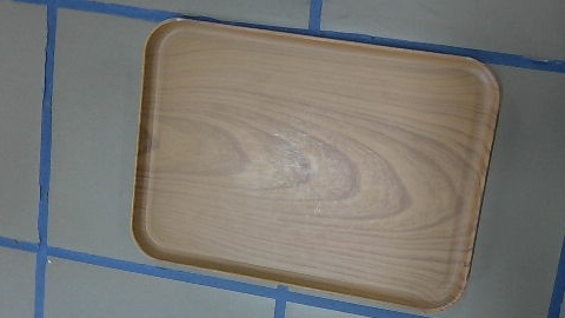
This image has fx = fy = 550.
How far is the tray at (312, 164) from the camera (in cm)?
49.5
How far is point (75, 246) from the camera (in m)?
0.532
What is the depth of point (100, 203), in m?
0.522
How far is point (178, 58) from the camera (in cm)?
48.8
